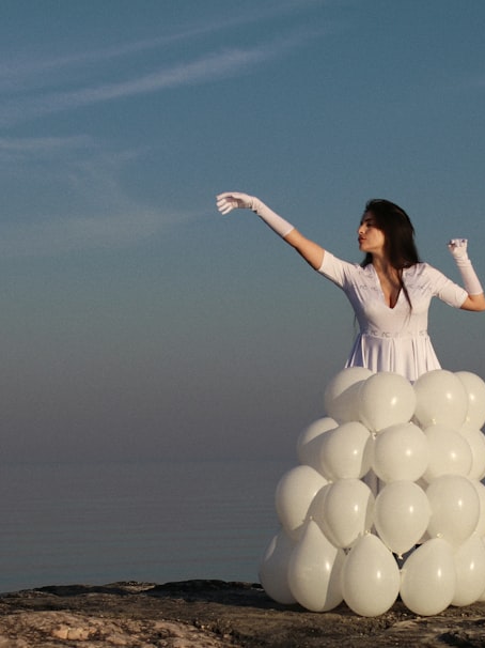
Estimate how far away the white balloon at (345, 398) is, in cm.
669.5
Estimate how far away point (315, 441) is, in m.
6.60
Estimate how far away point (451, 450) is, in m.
6.60
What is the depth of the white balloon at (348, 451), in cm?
637.9
